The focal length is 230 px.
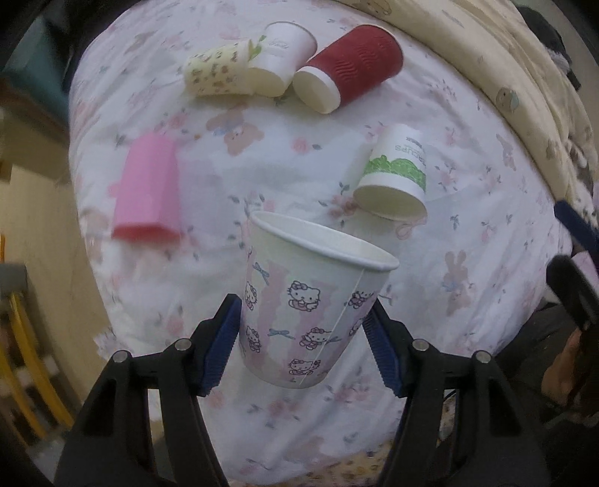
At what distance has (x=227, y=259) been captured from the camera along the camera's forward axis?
205mm

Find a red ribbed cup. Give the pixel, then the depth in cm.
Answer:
(348,67), 18.1 cm

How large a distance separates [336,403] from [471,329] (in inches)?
7.67

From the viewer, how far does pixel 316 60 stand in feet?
0.586

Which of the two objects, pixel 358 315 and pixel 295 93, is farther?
pixel 295 93

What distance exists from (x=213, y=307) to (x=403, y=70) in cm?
39.9

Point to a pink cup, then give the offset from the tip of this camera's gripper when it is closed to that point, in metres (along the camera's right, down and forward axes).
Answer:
[148, 191], offset (-0.123, -0.074, 0.023)

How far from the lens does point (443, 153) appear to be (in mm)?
249

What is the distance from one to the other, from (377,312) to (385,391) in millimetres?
186

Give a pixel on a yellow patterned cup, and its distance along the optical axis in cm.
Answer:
(221, 73), 17.3 cm

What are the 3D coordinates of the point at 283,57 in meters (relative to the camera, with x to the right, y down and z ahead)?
(-0.017, -0.184, 0.178)

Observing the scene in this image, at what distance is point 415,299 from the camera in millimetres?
227

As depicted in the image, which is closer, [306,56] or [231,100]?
[306,56]

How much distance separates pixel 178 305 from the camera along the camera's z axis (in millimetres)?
191

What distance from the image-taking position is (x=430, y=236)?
0.774 ft

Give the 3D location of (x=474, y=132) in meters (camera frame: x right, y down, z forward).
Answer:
(0.268, -0.167, 0.251)

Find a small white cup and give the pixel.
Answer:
[281,56]

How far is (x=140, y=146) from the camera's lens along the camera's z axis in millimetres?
161

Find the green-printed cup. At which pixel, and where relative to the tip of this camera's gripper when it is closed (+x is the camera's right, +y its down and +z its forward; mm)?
(393, 178), offset (75, -85, 41)

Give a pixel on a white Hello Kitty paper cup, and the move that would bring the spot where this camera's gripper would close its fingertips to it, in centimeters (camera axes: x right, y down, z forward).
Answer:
[311, 304], offset (0.4, -1.2, -4.9)

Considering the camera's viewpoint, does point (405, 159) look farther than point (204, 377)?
Yes

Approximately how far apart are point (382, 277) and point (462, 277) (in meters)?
0.229

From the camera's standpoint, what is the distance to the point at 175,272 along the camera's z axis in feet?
0.640
